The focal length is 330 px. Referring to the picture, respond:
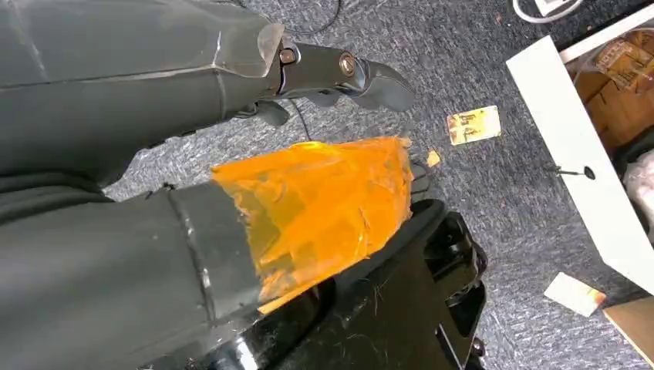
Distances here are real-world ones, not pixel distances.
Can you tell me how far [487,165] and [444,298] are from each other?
44.0cm

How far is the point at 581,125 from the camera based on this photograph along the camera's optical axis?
16.66 inches

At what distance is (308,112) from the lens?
0.634m

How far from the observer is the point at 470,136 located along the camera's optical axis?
57.9 cm

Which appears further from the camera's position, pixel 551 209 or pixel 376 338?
pixel 551 209

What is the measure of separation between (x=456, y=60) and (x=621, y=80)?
23.9 cm

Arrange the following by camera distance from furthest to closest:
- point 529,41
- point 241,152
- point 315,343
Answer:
point 241,152, point 529,41, point 315,343

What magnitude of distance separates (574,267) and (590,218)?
0.106 meters

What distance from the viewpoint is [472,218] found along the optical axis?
60.7 cm

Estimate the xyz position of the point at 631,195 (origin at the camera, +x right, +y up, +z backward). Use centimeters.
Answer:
(42.1, -1.2, -46.0)

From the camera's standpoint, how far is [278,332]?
0.435ft

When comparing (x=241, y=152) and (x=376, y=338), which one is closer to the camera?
(x=376, y=338)

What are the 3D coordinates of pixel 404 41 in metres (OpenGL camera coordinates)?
(0.126, 0.254, -0.575)

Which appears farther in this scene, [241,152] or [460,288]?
[241,152]

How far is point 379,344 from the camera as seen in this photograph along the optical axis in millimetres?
157

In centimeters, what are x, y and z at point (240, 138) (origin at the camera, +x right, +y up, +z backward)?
(-18.9, 9.9, -67.6)

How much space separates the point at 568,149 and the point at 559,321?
33.7 centimetres

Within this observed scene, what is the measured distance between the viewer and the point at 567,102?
0.433 meters

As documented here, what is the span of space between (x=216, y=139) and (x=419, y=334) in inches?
24.11

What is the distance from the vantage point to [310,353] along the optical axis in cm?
13.2

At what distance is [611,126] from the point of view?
1.641 ft

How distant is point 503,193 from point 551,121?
144mm

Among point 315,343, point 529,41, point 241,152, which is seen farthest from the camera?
point 241,152
